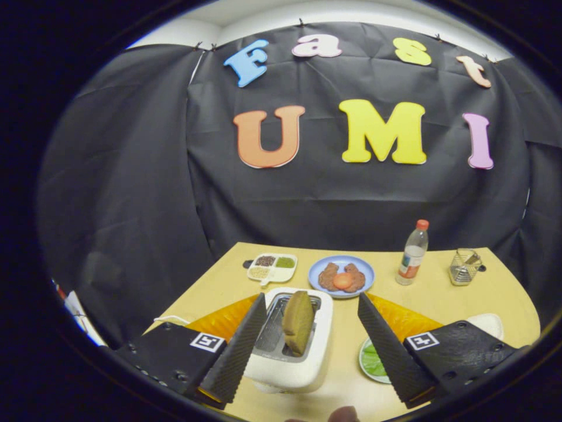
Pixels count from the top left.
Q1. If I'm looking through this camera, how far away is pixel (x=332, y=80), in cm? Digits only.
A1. 59.9

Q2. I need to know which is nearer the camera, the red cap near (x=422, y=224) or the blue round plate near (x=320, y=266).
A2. red cap

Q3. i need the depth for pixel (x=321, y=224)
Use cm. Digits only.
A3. 81.7

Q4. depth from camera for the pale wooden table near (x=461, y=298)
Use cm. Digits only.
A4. 29.2

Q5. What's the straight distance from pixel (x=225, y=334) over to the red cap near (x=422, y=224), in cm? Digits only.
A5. 49.6

